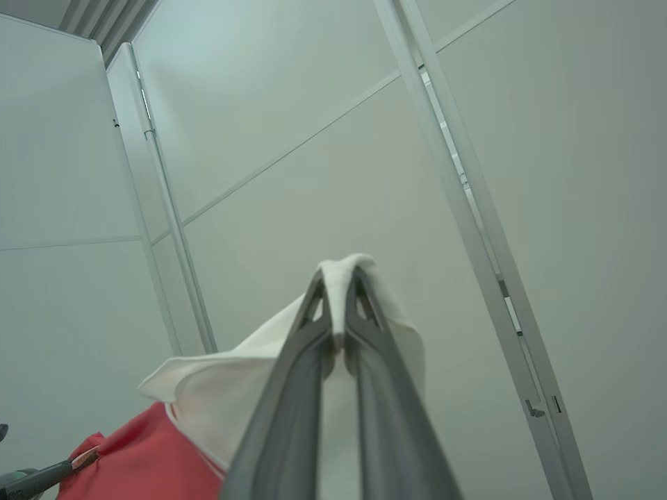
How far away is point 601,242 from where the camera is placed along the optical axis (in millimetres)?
471

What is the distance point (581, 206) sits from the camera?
478 millimetres

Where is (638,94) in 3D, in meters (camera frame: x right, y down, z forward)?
(0.397, -0.203, 0.435)

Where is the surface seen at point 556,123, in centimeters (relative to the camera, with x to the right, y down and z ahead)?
(31.5, -17.9, 48.2)

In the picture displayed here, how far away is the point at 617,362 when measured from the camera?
1.565 feet

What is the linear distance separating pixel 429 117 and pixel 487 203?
16.8 centimetres

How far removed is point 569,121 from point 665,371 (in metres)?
0.364

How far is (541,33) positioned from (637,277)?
364 mm

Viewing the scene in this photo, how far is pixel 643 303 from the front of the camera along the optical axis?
45.7cm

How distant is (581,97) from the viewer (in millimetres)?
465

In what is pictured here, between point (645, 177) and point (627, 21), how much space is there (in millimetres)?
204

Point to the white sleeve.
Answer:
(217, 396)

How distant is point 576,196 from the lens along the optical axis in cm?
48.0

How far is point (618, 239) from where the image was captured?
1.515ft

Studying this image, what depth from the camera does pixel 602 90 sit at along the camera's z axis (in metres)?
0.453
